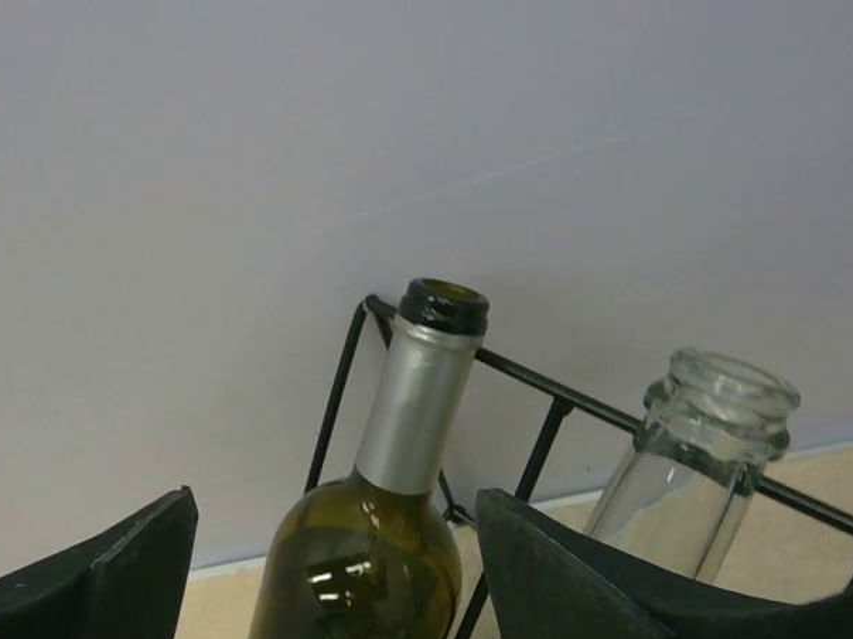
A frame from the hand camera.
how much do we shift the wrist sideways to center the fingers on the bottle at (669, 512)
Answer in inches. The TCP must translate sideways to align with the bottle at (669, 512), by 3.3 in to the right.
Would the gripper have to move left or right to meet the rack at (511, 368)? To bring the tool in line with the rack at (511, 368), nudge it right.
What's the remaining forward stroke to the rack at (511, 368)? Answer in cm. Only counting the approach direction, the rack at (511, 368) is forward of the fingertip plane by 6.1 cm.
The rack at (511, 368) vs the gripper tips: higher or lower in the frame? The rack at (511, 368) is higher in the frame.
